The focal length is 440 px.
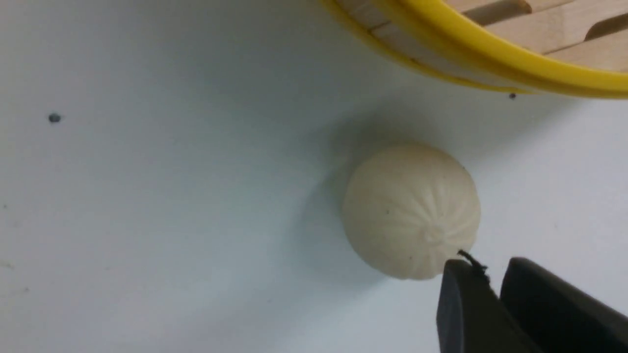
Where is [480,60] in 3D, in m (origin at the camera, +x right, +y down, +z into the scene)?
(0.043, -0.032, 0.116)

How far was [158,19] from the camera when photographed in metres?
0.163

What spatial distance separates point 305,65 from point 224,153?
0.047 m

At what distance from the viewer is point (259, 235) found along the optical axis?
0.185 metres

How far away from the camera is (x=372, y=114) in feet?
0.591

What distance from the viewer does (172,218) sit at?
0.179 meters

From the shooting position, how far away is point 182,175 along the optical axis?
176 mm

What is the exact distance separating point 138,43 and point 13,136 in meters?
0.058

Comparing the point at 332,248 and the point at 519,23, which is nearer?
the point at 519,23

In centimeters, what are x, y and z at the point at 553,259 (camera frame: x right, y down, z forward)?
(10.9, 3.5, 20.5)

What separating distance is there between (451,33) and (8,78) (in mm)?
154

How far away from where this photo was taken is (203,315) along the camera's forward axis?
19.0 cm

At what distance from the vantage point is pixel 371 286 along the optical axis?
19.7cm

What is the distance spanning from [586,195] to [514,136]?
1.79 inches

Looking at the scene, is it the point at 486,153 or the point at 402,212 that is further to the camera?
the point at 486,153

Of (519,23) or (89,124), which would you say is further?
(89,124)

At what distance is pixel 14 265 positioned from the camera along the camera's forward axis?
17.6 centimetres

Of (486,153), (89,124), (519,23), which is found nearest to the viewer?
(519,23)

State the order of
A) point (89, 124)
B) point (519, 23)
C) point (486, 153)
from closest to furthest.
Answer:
point (519, 23)
point (89, 124)
point (486, 153)

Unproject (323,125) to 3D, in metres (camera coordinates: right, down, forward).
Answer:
(0.003, -0.023, 0.179)

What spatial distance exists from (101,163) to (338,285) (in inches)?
4.28

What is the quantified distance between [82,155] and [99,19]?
0.050 m

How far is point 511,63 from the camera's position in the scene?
11.6 cm
